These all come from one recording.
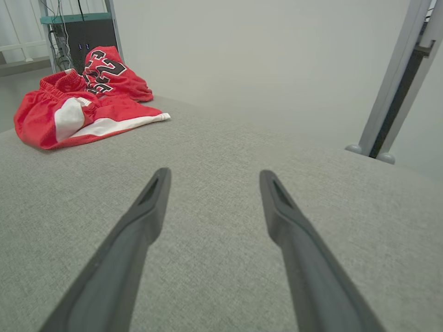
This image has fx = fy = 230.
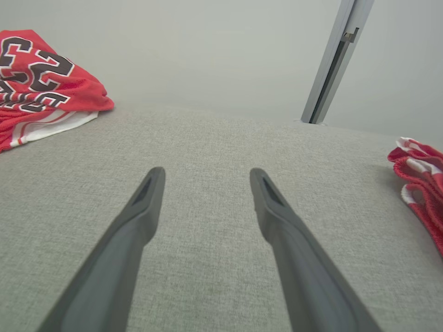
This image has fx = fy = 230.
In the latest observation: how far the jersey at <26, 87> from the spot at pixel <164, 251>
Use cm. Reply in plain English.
Best guess: 27.8 centimetres.
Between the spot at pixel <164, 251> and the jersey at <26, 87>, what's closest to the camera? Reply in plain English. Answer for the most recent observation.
The spot at pixel <164, 251> is nearer the lens.
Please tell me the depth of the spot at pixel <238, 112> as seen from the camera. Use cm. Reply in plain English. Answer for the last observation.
Approximately 69.6 centimetres.
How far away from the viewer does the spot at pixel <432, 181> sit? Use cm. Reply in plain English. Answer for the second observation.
About 20.1 centimetres from the camera.
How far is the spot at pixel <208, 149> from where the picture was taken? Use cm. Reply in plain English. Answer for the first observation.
Maybe 31.9 centimetres.
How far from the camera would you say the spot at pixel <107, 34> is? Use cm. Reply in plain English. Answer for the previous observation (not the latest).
I'd say 171.5 centimetres.
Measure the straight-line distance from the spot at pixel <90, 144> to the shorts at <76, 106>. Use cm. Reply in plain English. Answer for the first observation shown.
Around 5.8 centimetres.
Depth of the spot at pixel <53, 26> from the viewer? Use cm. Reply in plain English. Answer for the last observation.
The camera is 57.5 centimetres from the spot at pixel <53, 26>.
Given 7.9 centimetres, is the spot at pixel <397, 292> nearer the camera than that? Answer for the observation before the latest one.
No
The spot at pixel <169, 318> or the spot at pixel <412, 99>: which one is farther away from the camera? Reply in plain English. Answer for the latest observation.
That's the spot at pixel <412, 99>.
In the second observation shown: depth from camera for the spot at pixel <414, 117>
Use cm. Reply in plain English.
About 66.0 centimetres.
